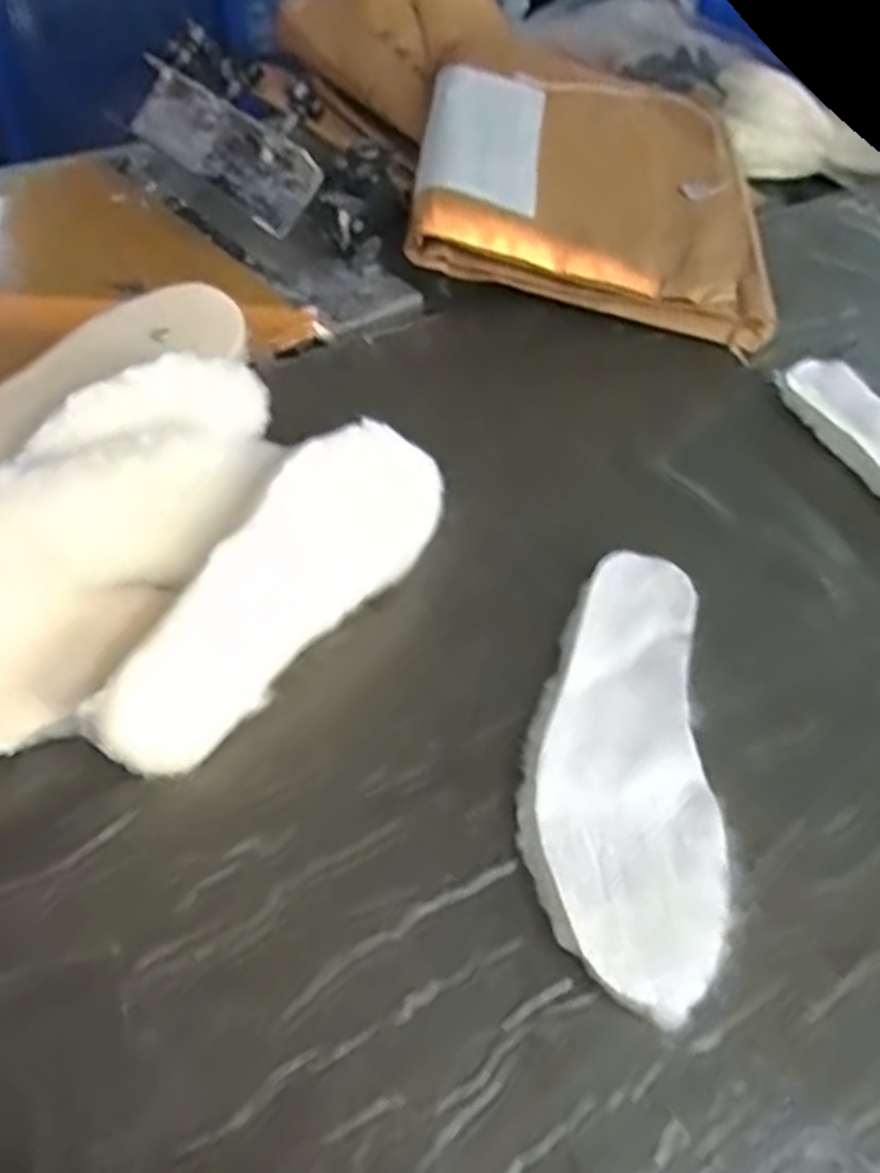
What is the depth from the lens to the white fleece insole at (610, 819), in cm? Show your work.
Edges: (604, 556), (663, 1029)
True size parallel to the image plane: about 24.6 cm
Size in pixels = sqrt((663 - 604)^2 + (1029 - 556)^2) = 477 px
Focal length: about 940 px
Depth = focal length * true size / size in pixels = 940 * 24.6 / 477 = 48.5 cm
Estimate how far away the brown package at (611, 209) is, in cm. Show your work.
Edges: (412, 193), (771, 293)
True size parallel to the image plane: about 32.0 cm
Size in pixels = sqrt((771 - 412)^2 + (293 - 193)^2) = 373 px
Depth = focal length * true size / size in pixels = 940 * 32.0 / 373 = 80.6 cm
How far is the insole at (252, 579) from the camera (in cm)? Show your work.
Edges: (408, 439), (140, 773)
True size parallel to the image plane: about 22.9 cm
Size in pixels = sqrt((408 - 140)^2 + (773 - 439)^2) = 428 px
Depth = focal length * true size / size in pixels = 940 * 22.9 / 428 = 50.3 cm
